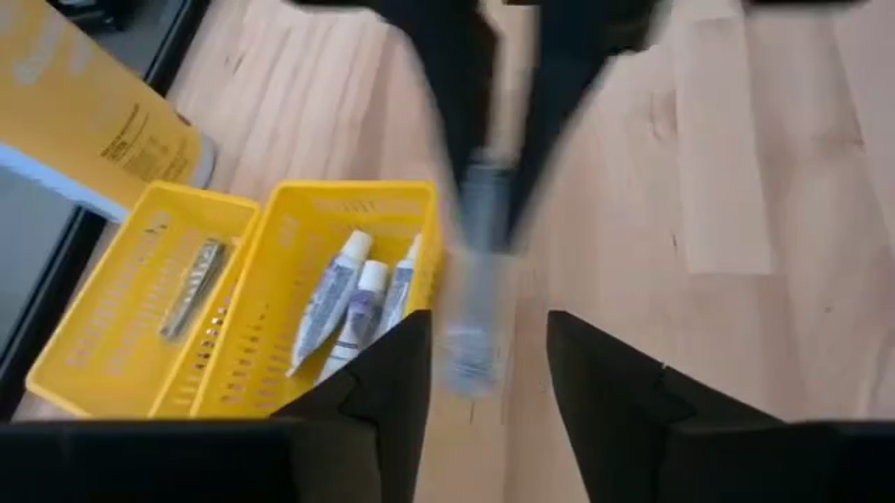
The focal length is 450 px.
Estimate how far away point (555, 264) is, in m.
0.272
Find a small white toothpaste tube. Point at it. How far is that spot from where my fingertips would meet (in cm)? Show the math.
Where the fingertips would meet: pixel (493, 334), depth ~ 11.0 cm
Small white toothpaste tube: pixel (327, 305), depth ~ 27.8 cm
Forward = object depth - fingertip depth = 27.8 - 11.0 = 16.8 cm
Right of the fingertips ~ -8.6 cm
Down from the fingertips ~ 1.1 cm
Total distance = sqrt(forward**2 + right**2 + down**2) = sqrt(16.8**2 + (-8.6)**2 + 1.1**2) = 18.9 cm
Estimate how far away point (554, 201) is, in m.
0.289
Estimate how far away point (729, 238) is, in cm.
24.9
